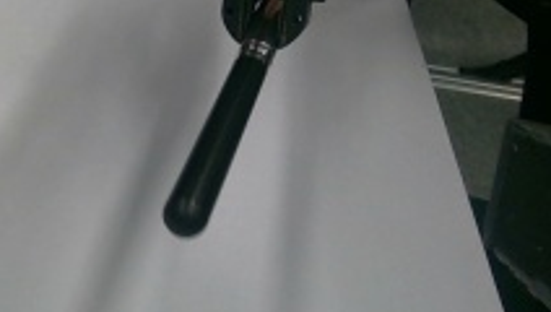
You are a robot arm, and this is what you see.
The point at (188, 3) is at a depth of 0.36 m.
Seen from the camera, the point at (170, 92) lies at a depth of 0.30 m.
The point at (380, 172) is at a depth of 0.29 m.
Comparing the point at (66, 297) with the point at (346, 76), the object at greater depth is the point at (346, 76).
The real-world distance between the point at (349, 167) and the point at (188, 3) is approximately 0.16 m.
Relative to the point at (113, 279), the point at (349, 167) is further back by 0.07 m.
